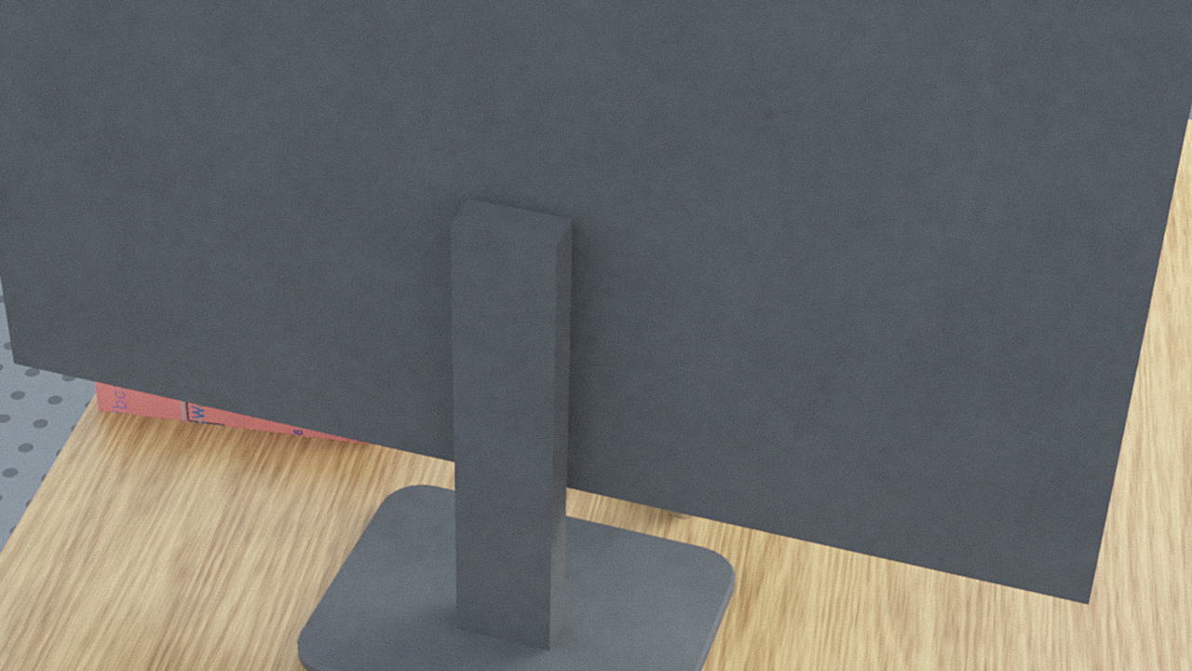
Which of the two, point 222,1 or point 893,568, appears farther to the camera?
point 893,568

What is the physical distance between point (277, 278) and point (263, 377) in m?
0.07

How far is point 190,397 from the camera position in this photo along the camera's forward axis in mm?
1263

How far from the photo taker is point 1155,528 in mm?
1362

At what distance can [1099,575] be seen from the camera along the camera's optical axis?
4.352 feet

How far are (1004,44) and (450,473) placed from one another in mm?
528

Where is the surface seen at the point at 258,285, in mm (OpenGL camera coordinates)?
(-181, 27, -1201)

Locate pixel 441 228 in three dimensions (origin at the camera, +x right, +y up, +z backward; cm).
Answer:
(-7.8, 5.4, -114.1)

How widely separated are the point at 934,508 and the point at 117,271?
0.46 meters

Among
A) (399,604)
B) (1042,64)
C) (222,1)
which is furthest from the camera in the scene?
(399,604)

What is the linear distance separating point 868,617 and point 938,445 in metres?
0.20

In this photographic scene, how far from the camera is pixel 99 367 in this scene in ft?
4.17

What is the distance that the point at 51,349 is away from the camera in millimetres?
1276

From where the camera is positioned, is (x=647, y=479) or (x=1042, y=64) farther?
(x=647, y=479)

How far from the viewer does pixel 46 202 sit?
1.22 meters

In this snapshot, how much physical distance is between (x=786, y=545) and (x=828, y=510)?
18.0 cm

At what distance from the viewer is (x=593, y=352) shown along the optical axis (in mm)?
1156

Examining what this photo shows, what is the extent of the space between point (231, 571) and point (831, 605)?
350 millimetres

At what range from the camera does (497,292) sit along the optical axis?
1.12 metres

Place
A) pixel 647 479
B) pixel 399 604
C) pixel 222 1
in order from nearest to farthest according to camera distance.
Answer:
1. pixel 222 1
2. pixel 647 479
3. pixel 399 604

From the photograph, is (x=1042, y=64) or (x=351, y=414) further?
(x=351, y=414)

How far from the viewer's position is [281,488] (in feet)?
4.50

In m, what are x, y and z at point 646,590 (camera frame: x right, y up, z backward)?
(0.029, -0.147, -1.291)
